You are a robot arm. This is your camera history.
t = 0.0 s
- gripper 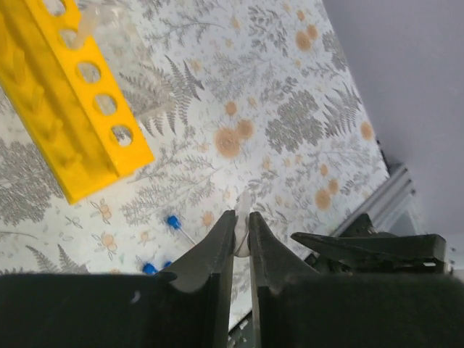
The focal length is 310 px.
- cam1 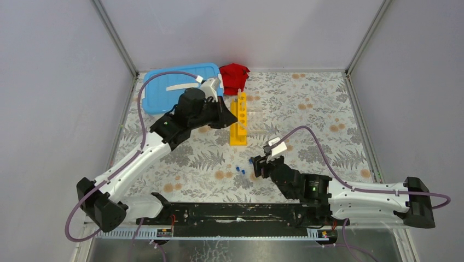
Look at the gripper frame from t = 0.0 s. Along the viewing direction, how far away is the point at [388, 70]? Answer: 0.668 meters
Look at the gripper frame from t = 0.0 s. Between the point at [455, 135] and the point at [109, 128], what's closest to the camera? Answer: The point at [109, 128]
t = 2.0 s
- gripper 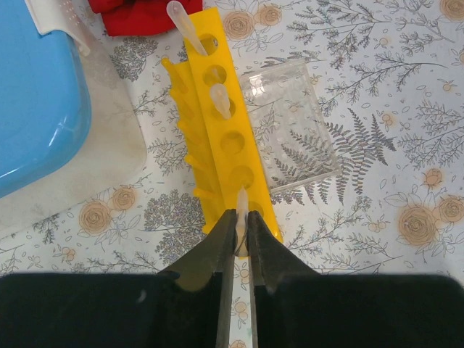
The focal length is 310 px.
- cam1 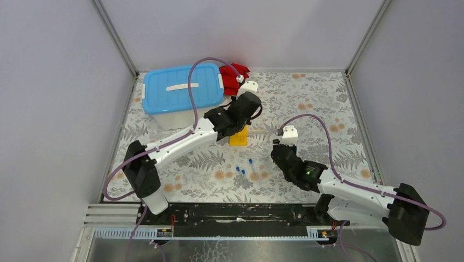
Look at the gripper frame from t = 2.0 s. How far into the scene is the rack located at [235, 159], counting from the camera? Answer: 0.269 meters
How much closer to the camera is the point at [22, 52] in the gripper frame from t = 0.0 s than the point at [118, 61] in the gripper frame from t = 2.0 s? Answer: 0.070 meters
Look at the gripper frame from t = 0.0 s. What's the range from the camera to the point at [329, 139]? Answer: 0.604 meters
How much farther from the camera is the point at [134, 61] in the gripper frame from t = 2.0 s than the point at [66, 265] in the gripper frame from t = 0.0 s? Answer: 0.054 meters
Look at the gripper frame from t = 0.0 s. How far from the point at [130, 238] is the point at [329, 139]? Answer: 0.412 meters
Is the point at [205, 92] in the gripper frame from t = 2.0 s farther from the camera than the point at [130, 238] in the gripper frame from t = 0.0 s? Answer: Nope
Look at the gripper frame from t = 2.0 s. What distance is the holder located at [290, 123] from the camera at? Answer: 0.361 meters
